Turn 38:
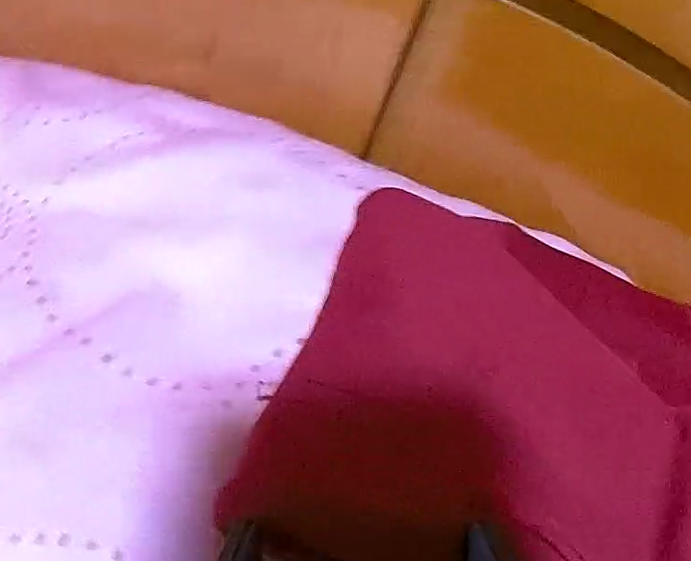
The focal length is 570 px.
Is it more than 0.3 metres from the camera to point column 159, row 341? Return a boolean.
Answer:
False
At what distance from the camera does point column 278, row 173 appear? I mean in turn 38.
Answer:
0.281 metres.
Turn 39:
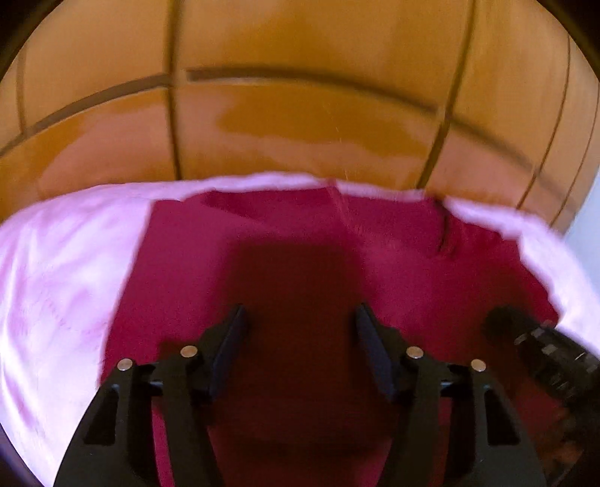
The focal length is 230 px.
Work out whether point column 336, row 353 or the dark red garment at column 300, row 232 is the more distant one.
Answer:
The dark red garment at column 300, row 232.
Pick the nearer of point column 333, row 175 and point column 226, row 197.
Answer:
Point column 226, row 197.
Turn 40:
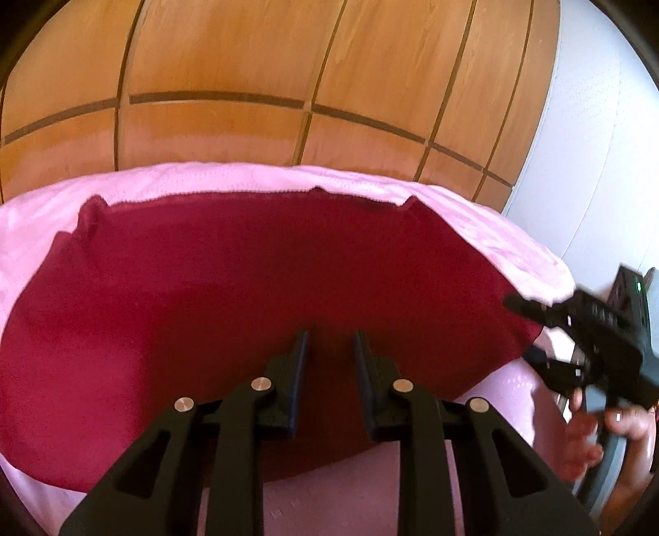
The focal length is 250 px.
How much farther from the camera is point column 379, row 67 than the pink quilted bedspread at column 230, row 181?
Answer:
0.102 metres.
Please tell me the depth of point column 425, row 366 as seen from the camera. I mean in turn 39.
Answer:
0.068 metres.
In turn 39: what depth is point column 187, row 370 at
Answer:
0.068 metres.
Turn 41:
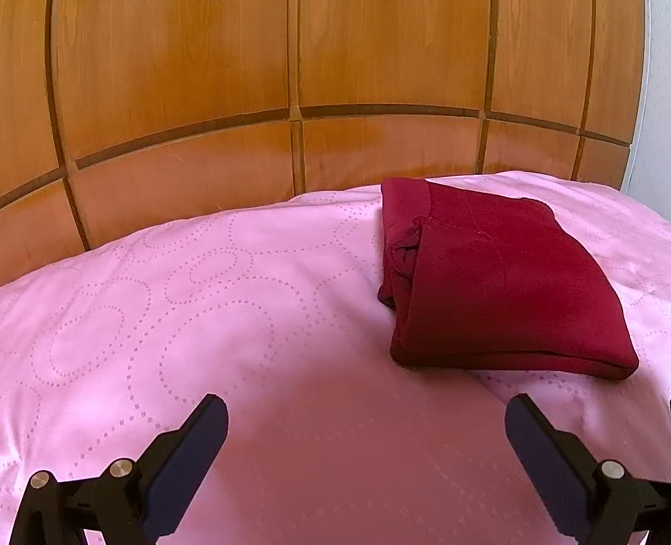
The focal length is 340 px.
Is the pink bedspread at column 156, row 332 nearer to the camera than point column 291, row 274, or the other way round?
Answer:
The pink bedspread at column 156, row 332.
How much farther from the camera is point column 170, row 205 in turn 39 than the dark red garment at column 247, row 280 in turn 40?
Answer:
0.029 metres.
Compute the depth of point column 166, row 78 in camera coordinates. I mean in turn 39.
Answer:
0.198 metres.
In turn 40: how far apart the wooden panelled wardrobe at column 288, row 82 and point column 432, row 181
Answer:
0.570 metres.
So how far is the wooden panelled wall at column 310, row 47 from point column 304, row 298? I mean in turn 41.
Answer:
0.421 metres.
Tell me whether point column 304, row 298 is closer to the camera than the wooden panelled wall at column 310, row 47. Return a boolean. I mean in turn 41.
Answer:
True
